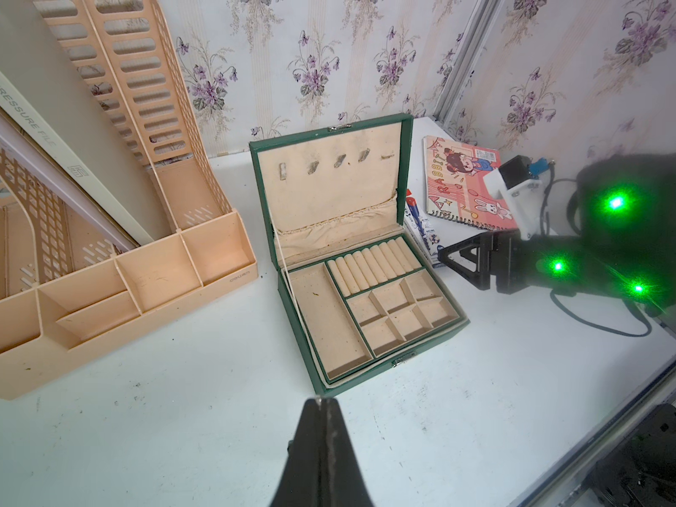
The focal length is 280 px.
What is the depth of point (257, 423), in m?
0.355
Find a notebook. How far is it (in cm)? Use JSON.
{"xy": [458, 164], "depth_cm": 70.4}
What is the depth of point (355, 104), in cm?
74.3
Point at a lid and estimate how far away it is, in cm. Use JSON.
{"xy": [331, 175], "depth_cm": 40.0}
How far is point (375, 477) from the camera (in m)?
0.337
